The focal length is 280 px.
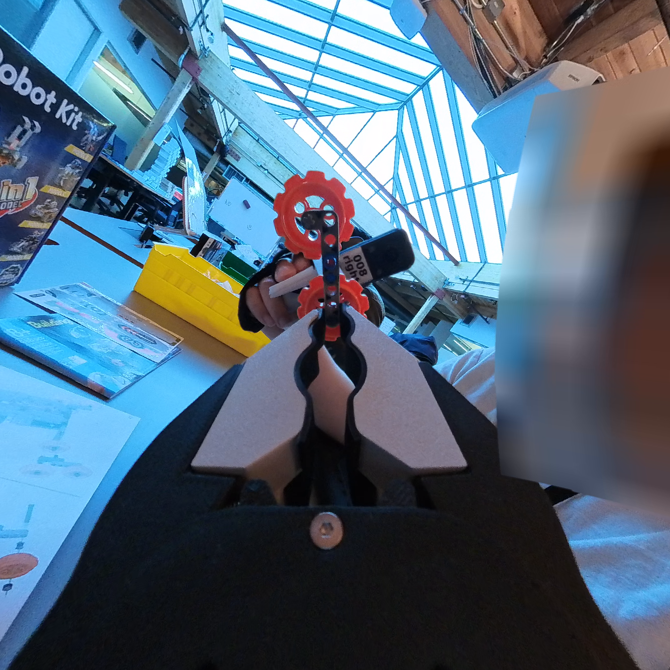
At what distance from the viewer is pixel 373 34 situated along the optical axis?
480.4 cm

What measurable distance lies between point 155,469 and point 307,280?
0.16 m

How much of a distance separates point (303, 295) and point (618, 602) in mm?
305

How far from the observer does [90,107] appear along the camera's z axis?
0.886ft

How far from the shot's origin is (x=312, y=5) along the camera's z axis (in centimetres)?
454.1

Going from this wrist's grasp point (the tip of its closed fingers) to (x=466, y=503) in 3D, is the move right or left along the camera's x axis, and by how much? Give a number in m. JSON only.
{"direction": "right", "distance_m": 0.028}

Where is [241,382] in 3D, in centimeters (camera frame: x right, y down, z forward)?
(-2.9, 1.5, 8.8)

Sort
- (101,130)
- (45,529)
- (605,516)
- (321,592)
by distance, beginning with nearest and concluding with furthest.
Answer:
(321,592) → (45,529) → (605,516) → (101,130)

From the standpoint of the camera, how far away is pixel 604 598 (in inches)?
8.03

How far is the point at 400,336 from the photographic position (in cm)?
153.4

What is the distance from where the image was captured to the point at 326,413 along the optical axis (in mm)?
438

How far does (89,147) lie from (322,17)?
673.2 centimetres

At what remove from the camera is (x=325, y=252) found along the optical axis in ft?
0.42

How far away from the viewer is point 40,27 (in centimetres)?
382.3

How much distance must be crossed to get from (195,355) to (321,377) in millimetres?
220

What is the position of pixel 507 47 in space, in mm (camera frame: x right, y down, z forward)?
(1252, -2092, 2044)

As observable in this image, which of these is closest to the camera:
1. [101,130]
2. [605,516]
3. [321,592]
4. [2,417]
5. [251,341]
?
[321,592]

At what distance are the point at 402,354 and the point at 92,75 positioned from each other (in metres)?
7.56

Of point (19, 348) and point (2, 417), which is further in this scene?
point (19, 348)

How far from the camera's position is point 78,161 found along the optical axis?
29.7 centimetres

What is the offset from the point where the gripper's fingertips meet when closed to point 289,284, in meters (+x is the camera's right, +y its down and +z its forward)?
(-0.034, -0.024, 0.059)

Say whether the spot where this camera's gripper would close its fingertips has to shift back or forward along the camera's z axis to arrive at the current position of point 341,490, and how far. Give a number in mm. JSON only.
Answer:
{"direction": "forward", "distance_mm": 209}

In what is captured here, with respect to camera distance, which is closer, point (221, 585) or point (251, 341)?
point (221, 585)

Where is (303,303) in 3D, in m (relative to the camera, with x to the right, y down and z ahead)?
(-0.017, -0.017, 0.150)

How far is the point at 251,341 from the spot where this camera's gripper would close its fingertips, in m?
0.49

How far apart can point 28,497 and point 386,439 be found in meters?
0.23

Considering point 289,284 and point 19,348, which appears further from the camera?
point 19,348
